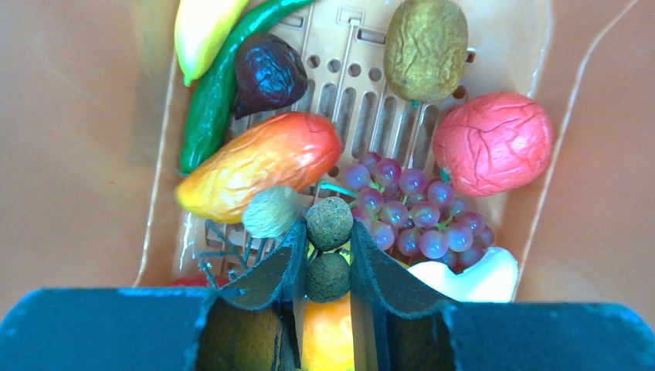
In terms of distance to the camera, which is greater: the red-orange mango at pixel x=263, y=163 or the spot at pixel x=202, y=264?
the spot at pixel x=202, y=264
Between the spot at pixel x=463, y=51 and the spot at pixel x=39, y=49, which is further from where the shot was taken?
the spot at pixel x=463, y=51
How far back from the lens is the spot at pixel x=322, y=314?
about 18.7 centimeters
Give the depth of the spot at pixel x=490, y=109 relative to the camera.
about 19.4 centimeters
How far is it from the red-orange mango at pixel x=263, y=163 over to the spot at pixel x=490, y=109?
about 14.0 centimeters
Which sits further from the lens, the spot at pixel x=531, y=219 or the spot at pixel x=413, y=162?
the spot at pixel x=413, y=162
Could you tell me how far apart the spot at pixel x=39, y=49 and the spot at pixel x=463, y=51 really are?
about 21.2 centimeters
